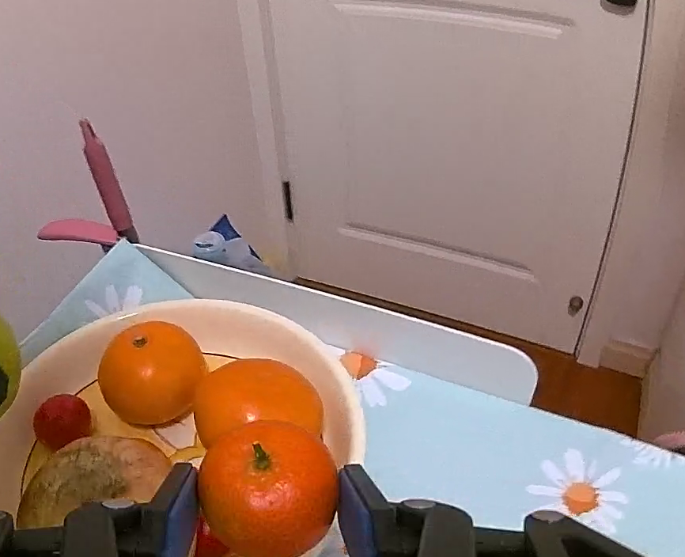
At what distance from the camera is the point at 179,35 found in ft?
3.417

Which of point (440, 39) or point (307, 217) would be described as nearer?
point (440, 39)

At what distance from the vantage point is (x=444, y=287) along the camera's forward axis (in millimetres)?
1437

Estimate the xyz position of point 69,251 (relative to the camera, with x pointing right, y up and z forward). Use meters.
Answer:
(-0.458, 0.052, 0.923)

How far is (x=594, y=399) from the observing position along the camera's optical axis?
4.188ft

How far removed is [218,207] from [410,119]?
18.46 inches

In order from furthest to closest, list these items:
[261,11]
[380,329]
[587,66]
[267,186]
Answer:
[267,186], [261,11], [587,66], [380,329]

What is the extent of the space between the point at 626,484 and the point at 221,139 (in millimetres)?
1146

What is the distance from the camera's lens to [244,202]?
4.620 ft

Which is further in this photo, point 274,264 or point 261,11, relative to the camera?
point 274,264

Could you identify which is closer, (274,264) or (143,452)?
(143,452)

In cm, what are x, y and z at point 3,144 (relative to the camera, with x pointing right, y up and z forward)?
(-48.3, 20.8, 74.4)

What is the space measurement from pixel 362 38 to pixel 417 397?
0.985 meters

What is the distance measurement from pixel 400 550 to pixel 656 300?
129.5cm

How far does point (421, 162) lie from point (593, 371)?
649 mm

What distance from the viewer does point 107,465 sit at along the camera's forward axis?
19.8 cm

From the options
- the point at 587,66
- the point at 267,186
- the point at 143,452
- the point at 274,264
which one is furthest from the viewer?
the point at 274,264

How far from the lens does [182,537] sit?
0.339ft

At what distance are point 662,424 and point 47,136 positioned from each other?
47.69 inches

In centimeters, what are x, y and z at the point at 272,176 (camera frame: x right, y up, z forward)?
(-16.8, 25.2, 143.5)

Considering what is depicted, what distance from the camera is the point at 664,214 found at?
3.496 feet

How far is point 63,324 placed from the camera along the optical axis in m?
0.327

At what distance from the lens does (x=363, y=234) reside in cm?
144.7
